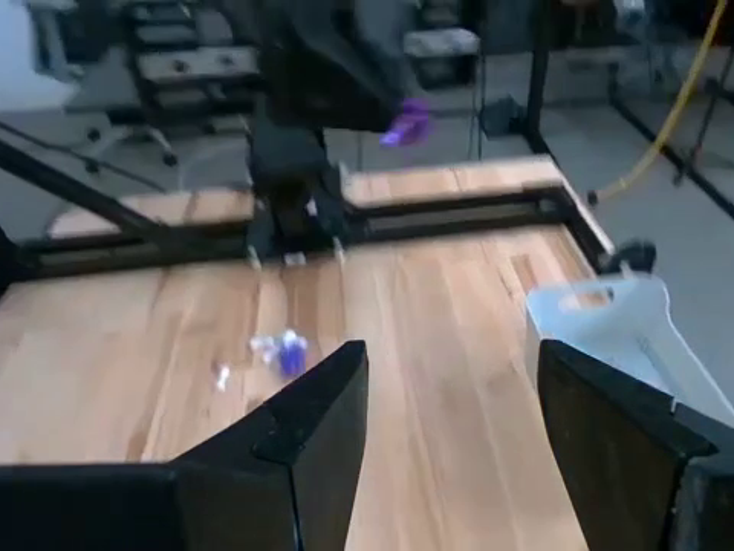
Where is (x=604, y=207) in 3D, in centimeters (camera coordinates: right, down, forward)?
(107.4, -30.7, 213.8)

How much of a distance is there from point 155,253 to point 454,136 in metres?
2.358

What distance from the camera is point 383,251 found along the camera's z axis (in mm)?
665

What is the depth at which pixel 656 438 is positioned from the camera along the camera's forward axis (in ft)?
0.199

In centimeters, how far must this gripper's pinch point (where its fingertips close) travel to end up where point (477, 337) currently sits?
44.1

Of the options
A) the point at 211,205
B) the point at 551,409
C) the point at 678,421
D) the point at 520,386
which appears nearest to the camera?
the point at 678,421

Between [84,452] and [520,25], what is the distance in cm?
348.4

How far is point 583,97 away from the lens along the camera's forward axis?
3.056 metres

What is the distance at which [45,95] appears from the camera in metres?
3.065

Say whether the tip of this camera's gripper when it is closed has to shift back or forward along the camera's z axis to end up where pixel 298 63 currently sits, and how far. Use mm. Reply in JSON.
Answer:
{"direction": "forward", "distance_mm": 120}

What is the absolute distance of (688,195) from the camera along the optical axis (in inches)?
84.71

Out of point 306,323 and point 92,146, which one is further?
point 92,146

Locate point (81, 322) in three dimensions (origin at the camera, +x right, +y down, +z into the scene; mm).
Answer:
(-334, 55, 612)

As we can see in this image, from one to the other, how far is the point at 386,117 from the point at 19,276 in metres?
0.647

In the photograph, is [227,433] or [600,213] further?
[600,213]

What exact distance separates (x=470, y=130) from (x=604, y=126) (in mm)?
782

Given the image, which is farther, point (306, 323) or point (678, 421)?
point (306, 323)

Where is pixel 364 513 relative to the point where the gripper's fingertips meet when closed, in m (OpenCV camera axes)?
(-0.022, 0.176, 0.298)

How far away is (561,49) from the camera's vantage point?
10.789 ft

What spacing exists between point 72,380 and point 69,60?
247.0cm

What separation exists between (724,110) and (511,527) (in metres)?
3.393

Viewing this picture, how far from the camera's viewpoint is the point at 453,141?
2718mm

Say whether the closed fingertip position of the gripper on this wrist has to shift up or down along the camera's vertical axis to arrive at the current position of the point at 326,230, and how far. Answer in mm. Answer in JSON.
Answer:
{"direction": "up", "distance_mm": 78}

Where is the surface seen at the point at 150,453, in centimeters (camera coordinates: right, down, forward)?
(-19.5, 16.2, 46.7)

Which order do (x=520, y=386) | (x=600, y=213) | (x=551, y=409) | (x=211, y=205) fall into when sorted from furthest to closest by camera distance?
(x=600, y=213) → (x=211, y=205) → (x=520, y=386) → (x=551, y=409)

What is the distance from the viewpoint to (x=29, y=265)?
2.199 feet

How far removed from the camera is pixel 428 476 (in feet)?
1.386
